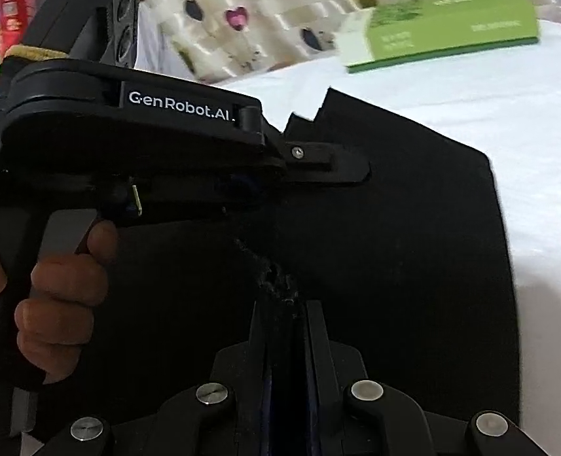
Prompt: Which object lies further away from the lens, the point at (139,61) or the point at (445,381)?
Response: The point at (139,61).

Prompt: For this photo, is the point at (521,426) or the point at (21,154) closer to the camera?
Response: The point at (21,154) is the nearer one.

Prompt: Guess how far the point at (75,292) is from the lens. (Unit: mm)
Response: 112 mm, roughly.

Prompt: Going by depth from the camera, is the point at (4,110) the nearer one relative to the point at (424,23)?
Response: yes

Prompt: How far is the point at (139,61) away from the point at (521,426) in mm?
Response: Close to 927 mm.

